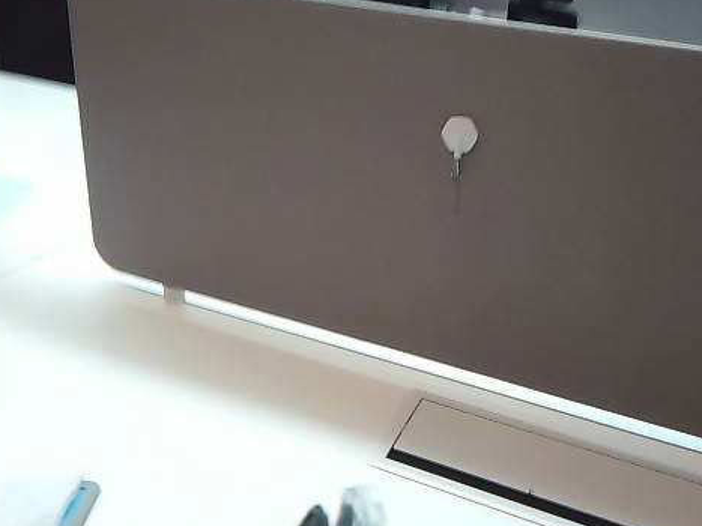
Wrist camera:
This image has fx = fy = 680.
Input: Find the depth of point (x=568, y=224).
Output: 55.9cm
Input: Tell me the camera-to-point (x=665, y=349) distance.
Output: 56.7cm
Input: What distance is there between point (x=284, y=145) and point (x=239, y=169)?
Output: 6.0cm
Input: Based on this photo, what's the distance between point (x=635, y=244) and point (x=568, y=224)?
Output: 5.5cm
